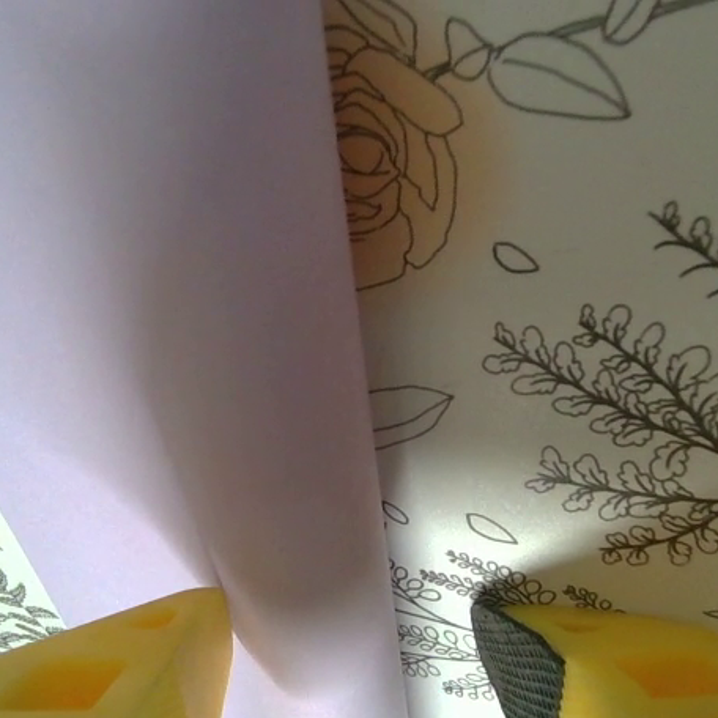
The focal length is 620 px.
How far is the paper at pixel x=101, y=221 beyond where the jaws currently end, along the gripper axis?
Approximately 7 millimetres
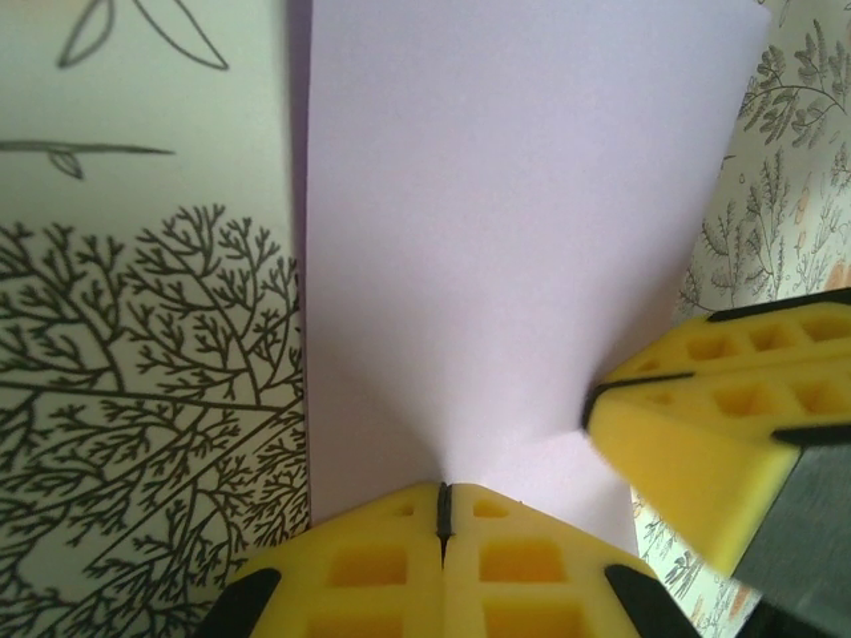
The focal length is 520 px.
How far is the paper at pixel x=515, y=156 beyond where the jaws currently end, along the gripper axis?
Approximately 17 millimetres
